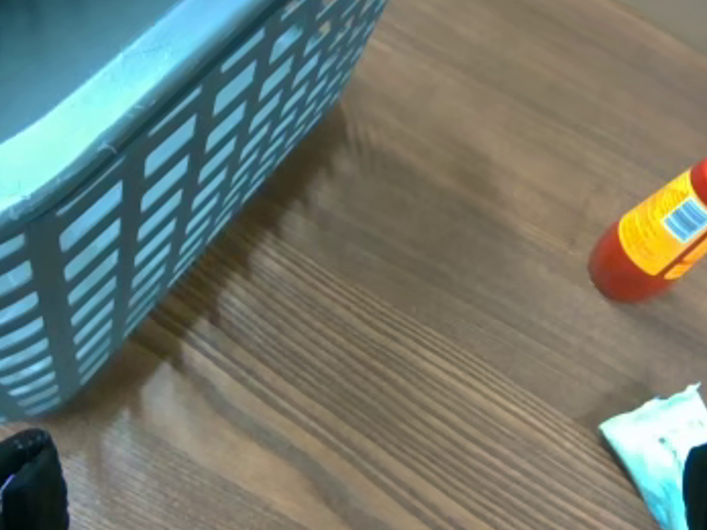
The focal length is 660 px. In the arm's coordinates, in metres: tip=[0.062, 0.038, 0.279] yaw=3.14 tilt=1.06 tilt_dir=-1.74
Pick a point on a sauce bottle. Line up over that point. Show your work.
Sauce bottle: at (679, 227)
Going straight down, the gripper lands: below the image
Error right in the image ≈ 0.264 m
Error up in the image ≈ 0.220 m
Image right, in the arm's axes = (cos(yaw), sin(yaw)) = (cos(3.14), sin(3.14)) = (-1.000, 0.002)
Image up, in the arm's axes = (-sin(yaw), cos(yaw)) = (-0.002, -1.000)
Move = error right × image right + error up × image up = 0.264 × (-1.000, 0.002) + 0.220 × (-0.002, -1.000) = (-0.264, -0.219) m
Target = tip + move = (0.062, 0.038) + (-0.264, -0.219) = (-0.202, -0.181) m
Length of the move = √((-0.264)² + (-0.219)²) = 0.343 m
Lined up before the move (within 0.02 m)? 0.343 ≥ 0.02, so no
